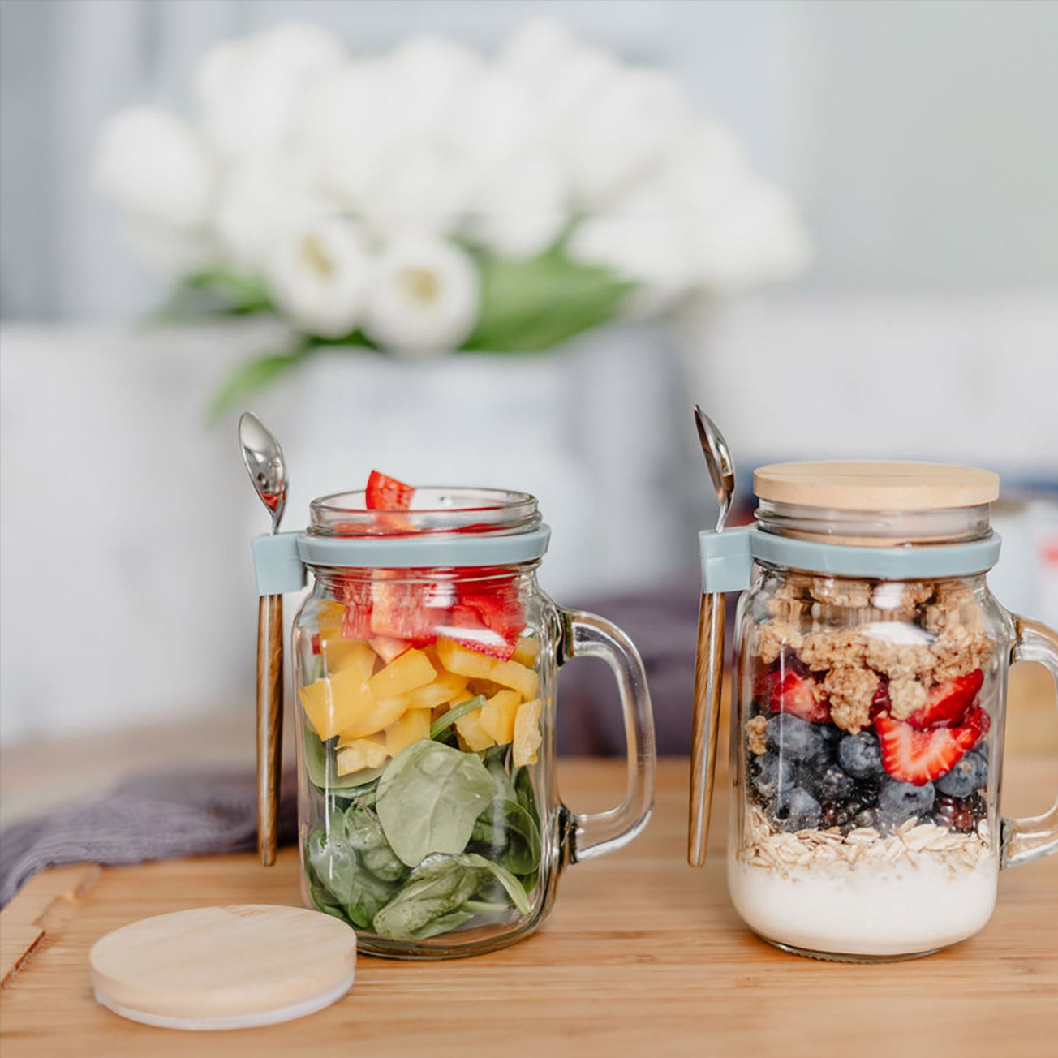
**Question:** how far between the wooden lid on table at (225,965) and the red fruit piece at (922,749)
Use inches.
**Answer:** 8.0 in

**Question:** Which is closer: the red fruit piece at (922,749), the white tulip bouquet?
**Answer:** The red fruit piece

**Question:** The white tulip bouquet at (440,197) is how far from the metal spoon at (707,654)? Use inches.
**Answer:** 15.9 in

**Question:** How long is the white tulip bouquet in reality? Use inches.
**Answer:** 12.8 in

**Question:** How long does the wooden lid on table at (225,965) measure from end to end? Use inches.
**Answer:** 2.8 in

